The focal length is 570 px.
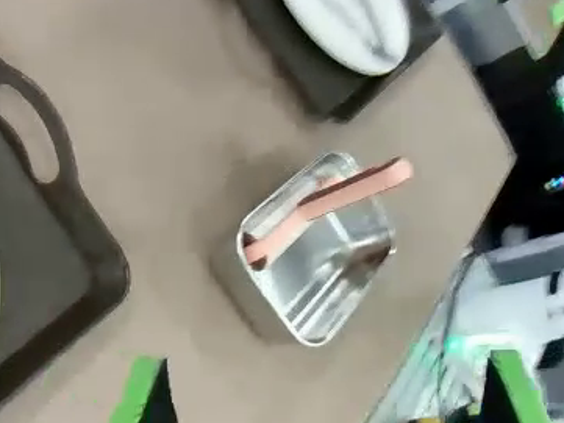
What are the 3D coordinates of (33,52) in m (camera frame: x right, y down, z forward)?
(-0.207, -0.131, 0.427)

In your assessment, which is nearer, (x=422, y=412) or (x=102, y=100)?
(x=102, y=100)

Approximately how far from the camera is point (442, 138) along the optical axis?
0.810m

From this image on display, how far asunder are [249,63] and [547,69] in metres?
1.476

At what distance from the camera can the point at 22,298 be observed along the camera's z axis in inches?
14.46

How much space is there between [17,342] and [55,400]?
0.049 meters

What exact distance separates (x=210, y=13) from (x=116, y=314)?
0.328 m

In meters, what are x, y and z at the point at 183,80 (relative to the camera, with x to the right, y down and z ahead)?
(-0.094, -0.124, 0.524)

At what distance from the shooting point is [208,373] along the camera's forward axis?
1.485ft

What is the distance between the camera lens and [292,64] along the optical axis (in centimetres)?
63.1

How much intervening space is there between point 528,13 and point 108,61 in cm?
163.9

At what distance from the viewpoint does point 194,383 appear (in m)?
0.442

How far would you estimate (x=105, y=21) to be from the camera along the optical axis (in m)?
0.482

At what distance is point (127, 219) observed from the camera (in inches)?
17.59

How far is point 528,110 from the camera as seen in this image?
1.708 meters

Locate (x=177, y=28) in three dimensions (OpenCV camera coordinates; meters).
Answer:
(-0.105, -0.180, 0.536)

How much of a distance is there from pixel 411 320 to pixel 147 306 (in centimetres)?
33.4

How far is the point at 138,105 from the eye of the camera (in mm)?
484

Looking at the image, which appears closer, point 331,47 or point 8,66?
point 8,66

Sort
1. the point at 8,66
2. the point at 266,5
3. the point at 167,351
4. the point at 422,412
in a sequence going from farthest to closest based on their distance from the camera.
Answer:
the point at 422,412 → the point at 266,5 → the point at 167,351 → the point at 8,66

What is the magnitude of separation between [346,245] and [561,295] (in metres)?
0.449

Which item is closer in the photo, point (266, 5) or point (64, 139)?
point (64, 139)

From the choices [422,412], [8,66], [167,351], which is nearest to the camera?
[8,66]
